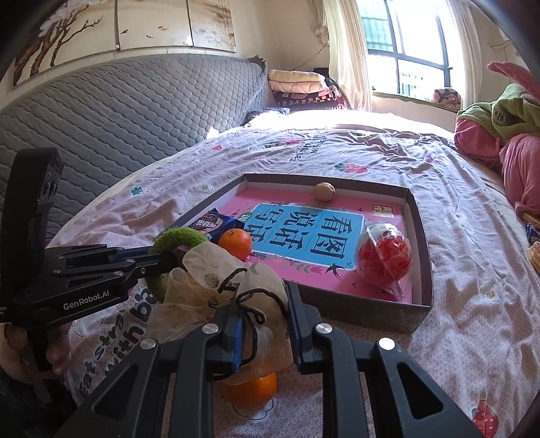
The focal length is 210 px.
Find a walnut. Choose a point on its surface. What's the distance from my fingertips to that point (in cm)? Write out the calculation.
Where the fingertips would meet: pixel (269, 292), depth ≈ 12.9 cm
Walnut: pixel (324, 191), depth ≈ 30.7 cm
Ahead = object depth - fingertip depth = 30.7 - 12.9 = 17.8 cm
Right of the fingertips ≈ 8.6 cm
Down from the fingertips ≈ -10.5 cm
Distance = √(ahead² + right² + down²) = √(17.8² + 8.6² + (-10.5)²) = 22.4 cm
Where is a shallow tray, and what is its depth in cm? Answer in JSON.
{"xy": [424, 243], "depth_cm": 16.9}
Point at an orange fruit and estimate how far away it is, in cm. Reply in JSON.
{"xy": [251, 393], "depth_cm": 10.4}
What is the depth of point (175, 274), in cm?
11.8
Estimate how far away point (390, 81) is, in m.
2.11
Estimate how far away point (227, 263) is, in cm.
12.4
